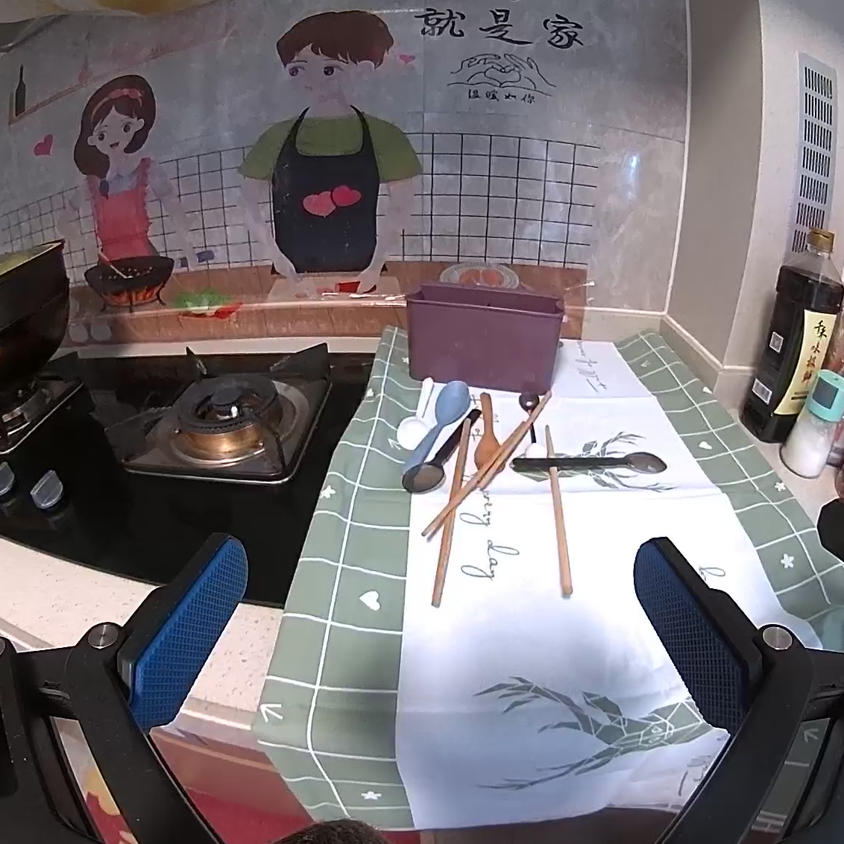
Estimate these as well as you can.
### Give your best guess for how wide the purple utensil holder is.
I'd say 18.1 cm.

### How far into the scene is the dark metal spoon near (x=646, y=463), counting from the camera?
Its depth is about 43.0 cm.

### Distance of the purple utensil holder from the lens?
That's 53.3 cm.

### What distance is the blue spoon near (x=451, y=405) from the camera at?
52.0 cm.

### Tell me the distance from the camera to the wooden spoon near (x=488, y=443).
Maybe 46.1 cm.

